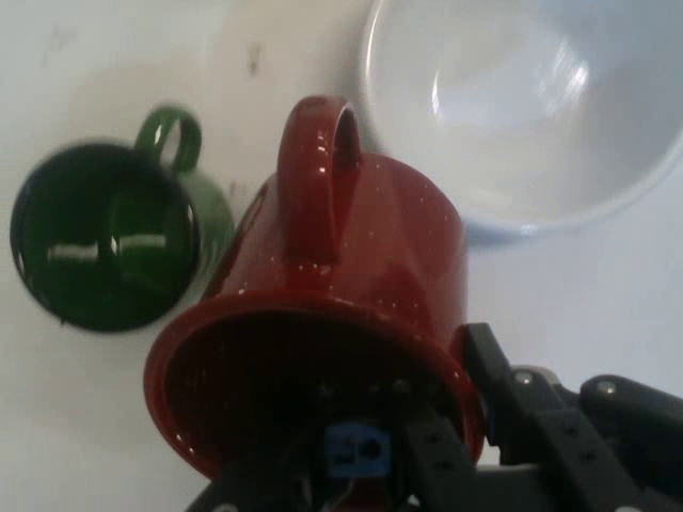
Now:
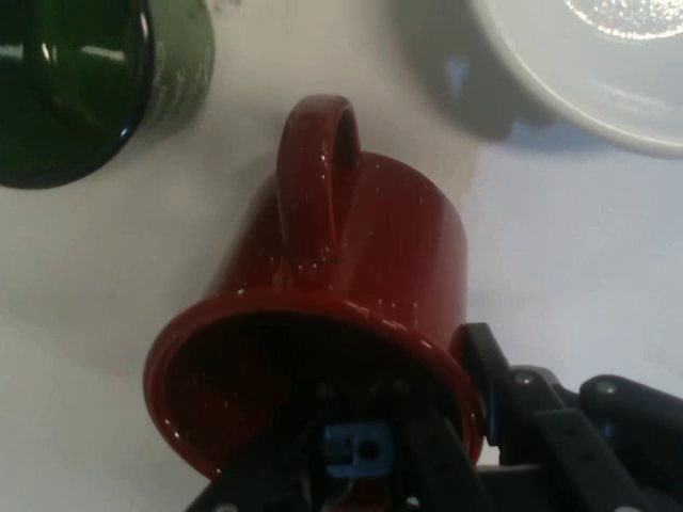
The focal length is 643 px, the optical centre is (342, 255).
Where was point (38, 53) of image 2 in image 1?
[109, 247]
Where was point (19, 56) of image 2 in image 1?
[95, 252]
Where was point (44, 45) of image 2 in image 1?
[113, 238]
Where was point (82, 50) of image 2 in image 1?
[136, 236]
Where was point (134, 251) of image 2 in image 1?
hidden
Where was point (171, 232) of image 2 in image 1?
hidden
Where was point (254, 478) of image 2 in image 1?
on the gripper
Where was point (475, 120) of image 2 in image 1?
hidden
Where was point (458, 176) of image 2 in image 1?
hidden
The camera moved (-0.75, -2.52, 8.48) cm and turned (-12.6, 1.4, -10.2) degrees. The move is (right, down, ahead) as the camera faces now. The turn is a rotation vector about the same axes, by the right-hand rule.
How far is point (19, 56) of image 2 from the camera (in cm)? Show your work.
In image 1: (95, 252)
Lens distortion: small
With the camera's turn undone = (95, 252) rotated by (12.6, -1.4, 10.2) degrees = (86, 60)
Disparity in x = 86 - 19 = 67 px
Pixels from centre = 86 - 342 = -256 px
Depth = (focal length · move right - pixels from centre · move ahead) / disparity = (643 · (-0.75) - (-256) · 8.48) / 67 = (-482.25 - (-2170.88)) / 67 = 1688.63 / 67 = 25.2 cm
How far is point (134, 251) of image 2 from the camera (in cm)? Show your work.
In image 1: hidden, so can't triangulate
Depth ≈ 29.0 cm
